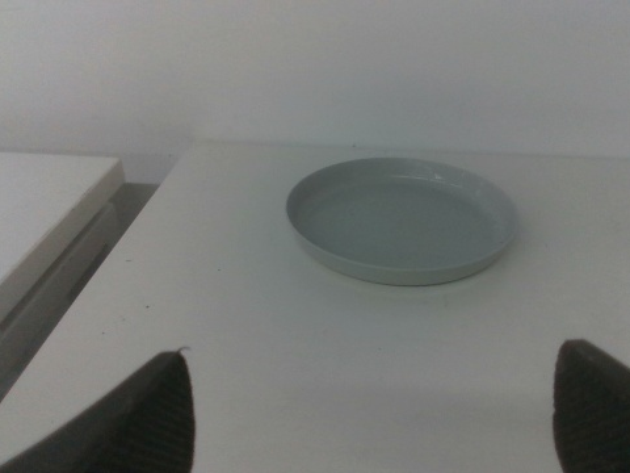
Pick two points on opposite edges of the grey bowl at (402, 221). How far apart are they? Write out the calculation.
Real span ≈ 17.7 cm
Edges: (290, 221), (516, 221)
Span in pixels = 516 - 290 = 226 px
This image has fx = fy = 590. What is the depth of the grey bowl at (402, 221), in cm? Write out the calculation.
Depth = focal length * real span / span in pixels = 590 * 17.7 / 226 = 46.2 cm
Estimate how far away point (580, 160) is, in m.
0.602
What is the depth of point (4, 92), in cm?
60.4
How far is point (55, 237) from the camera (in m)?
0.460
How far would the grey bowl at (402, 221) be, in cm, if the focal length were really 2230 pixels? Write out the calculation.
Depth = focal length * real span / span in pixels = 2230 * 17.7 / 226 = 174.7 cm
